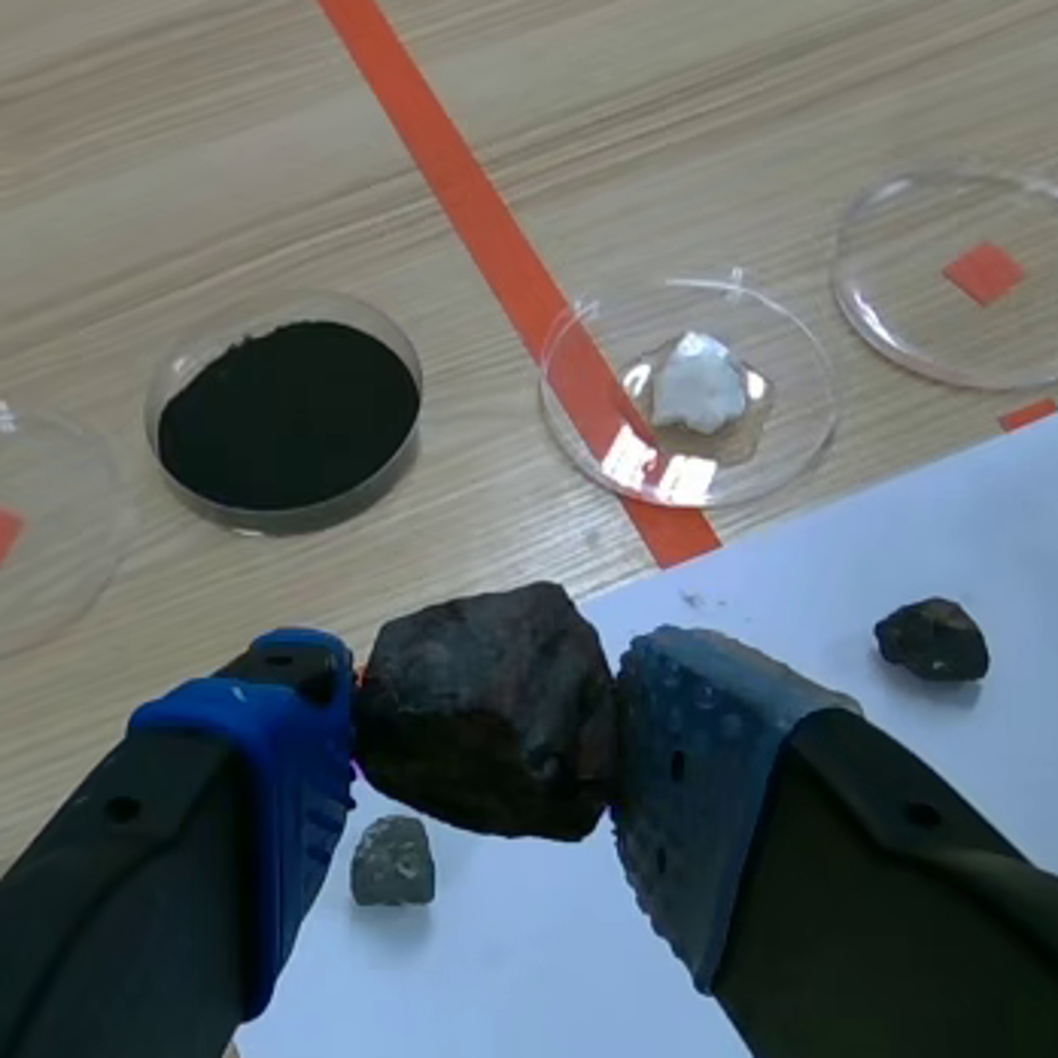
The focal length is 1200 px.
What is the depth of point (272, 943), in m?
0.129
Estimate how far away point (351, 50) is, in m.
0.459
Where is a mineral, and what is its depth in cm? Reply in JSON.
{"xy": [494, 712], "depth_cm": 13.8}
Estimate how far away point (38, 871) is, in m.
0.095
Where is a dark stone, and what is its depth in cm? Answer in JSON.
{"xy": [931, 643], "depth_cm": 31.1}
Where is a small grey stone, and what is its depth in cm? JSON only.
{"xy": [393, 861], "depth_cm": 29.4}
